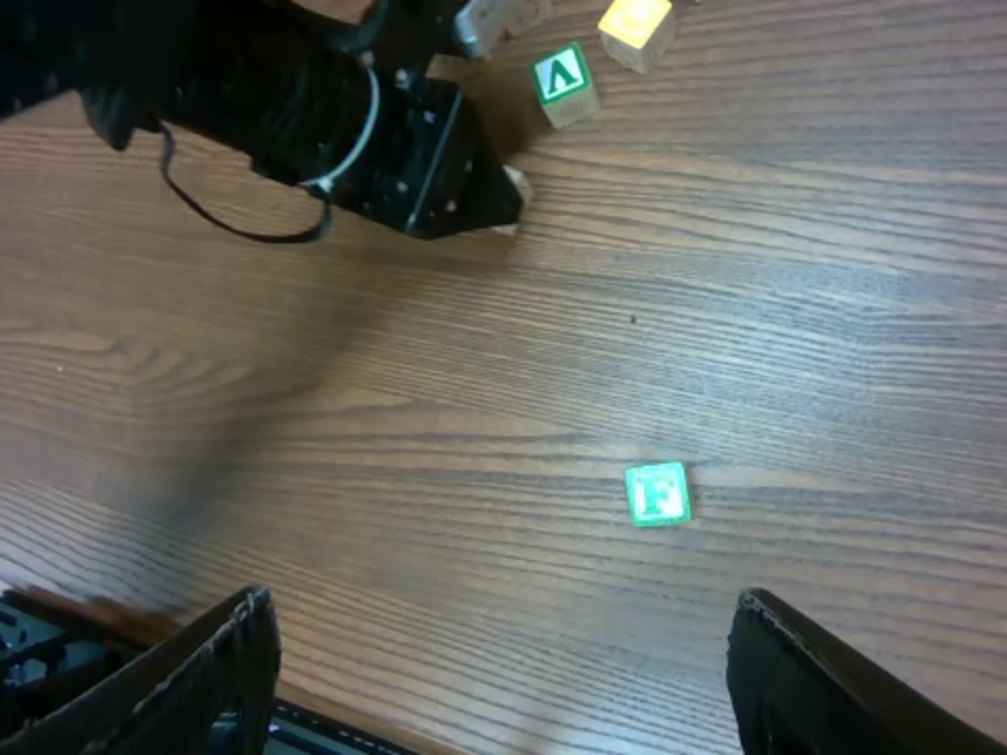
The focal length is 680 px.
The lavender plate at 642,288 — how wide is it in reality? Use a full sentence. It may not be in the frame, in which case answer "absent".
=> absent
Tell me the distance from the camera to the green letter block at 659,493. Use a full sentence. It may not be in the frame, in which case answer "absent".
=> The distance between the lens and the green letter block at 659,493 is 340 millimeters.
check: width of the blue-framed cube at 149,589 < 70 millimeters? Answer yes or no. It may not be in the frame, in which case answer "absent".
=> absent
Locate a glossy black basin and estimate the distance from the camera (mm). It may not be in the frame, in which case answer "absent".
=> absent
